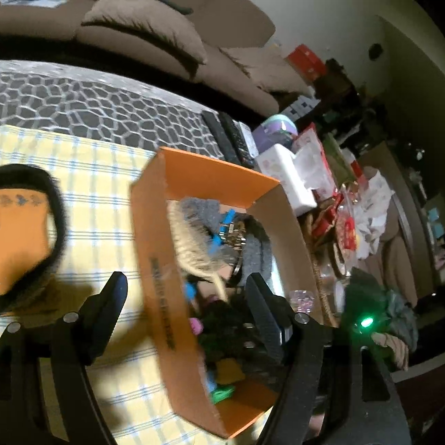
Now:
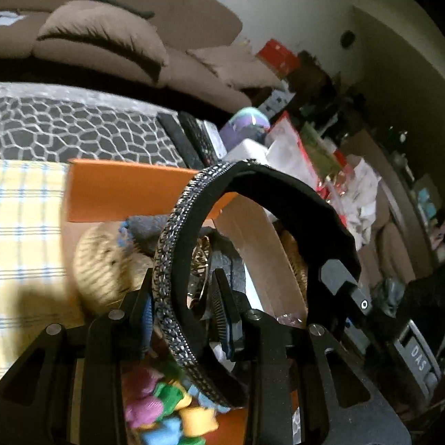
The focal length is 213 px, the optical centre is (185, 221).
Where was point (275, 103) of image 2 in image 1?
[301, 107]
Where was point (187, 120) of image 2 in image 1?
[225, 120]
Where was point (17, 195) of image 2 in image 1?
[89, 169]
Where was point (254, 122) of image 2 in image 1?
[284, 128]
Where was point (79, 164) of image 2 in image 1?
[167, 151]
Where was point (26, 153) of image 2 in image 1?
[94, 133]
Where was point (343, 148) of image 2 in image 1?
[362, 158]
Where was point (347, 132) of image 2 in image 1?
[367, 143]
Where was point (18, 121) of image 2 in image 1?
[82, 103]
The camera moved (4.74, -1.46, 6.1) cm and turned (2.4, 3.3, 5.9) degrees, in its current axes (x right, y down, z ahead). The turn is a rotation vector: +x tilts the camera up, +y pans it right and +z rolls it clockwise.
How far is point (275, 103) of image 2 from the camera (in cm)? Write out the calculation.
Match in image 1: (301, 107)
Lens distortion: too large to triangulate
Depth by eye ~ 159.2 cm
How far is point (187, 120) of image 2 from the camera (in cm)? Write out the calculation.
Match in image 1: (225, 120)
Lens distortion: too large to triangulate
Depth by eye ~ 46.8 cm
